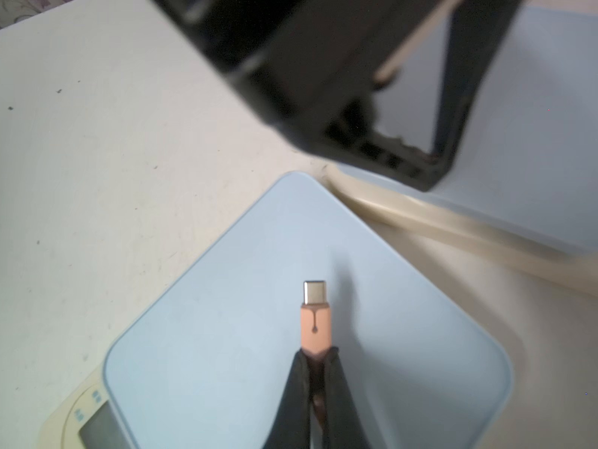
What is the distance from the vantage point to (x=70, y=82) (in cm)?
23.5

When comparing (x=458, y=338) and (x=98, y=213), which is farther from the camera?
(x=98, y=213)

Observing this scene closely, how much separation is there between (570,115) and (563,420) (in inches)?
5.15

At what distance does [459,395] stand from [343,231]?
6.8 cm

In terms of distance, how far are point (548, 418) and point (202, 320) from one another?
0.152 meters

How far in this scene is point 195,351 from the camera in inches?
4.17

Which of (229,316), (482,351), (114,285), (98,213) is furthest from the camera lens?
(98,213)

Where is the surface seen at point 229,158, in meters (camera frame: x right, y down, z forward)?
(-0.046, -0.042, 0.174)

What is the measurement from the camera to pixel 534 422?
101 millimetres

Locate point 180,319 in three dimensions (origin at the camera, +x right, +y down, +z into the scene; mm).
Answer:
(-50, 38, 111)

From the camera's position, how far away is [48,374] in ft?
0.500

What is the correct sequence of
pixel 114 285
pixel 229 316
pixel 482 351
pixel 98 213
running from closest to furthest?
pixel 482 351 < pixel 229 316 < pixel 114 285 < pixel 98 213

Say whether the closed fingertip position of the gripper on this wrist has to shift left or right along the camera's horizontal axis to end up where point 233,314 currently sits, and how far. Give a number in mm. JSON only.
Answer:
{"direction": "left", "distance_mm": 34}

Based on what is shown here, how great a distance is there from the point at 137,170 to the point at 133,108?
0.189ft

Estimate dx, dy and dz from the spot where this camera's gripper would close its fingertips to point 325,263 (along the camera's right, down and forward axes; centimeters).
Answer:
(0.5, -3.5, 1.0)

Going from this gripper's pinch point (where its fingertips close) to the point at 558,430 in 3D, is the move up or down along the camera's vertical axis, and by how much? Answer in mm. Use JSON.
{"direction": "down", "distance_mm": 31}

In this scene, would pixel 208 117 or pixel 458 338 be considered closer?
pixel 458 338

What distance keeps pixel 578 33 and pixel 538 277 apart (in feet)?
0.419

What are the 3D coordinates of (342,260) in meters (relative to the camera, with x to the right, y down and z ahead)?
(0.019, 0.014, 0.105)

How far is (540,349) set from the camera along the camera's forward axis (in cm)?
10.8

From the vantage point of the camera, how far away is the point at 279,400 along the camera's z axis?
0.094m

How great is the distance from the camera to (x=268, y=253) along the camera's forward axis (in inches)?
4.42

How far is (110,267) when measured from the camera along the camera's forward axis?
166 millimetres

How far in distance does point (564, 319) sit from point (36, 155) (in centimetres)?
35.7

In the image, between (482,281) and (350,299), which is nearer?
(350,299)

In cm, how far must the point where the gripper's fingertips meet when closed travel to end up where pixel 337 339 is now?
1.2

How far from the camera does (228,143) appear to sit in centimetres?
17.8
